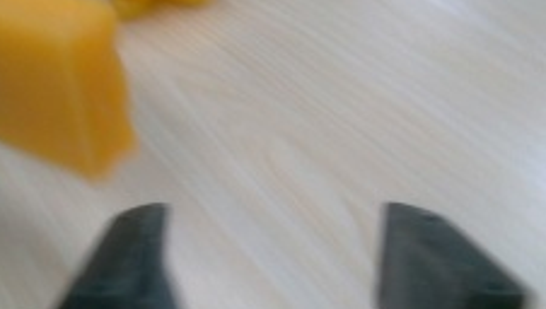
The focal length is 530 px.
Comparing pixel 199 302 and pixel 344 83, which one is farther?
pixel 344 83

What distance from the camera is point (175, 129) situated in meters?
0.343

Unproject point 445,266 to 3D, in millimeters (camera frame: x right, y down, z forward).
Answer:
(25, 17, 78)

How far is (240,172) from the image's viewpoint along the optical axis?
0.319 m

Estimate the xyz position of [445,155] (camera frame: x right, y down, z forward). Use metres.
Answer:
(0.108, 0.002, 0.343)

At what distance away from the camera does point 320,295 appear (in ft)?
0.860

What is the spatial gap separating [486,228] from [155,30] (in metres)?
0.282

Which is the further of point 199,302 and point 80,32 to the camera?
point 199,302

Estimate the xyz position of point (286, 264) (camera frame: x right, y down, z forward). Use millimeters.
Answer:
(7, 58, 274)

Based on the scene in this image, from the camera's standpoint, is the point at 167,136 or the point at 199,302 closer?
the point at 199,302

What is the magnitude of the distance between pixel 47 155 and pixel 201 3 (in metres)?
0.280

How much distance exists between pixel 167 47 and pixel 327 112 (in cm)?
13.6

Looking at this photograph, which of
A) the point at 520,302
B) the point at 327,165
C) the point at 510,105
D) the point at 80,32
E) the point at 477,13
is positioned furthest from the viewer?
the point at 477,13

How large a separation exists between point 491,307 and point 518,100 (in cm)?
35.2

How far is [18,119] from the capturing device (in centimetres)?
20.2

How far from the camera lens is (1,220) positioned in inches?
10.99

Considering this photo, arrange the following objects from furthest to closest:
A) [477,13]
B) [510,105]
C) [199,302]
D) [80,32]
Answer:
[477,13] > [510,105] > [199,302] > [80,32]

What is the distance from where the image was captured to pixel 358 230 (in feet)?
0.965

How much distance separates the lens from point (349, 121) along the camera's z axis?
0.359m

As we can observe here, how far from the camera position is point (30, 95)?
192 millimetres

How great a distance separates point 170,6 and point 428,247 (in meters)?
0.407

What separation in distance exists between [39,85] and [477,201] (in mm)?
247

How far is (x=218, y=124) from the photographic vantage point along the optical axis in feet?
1.142
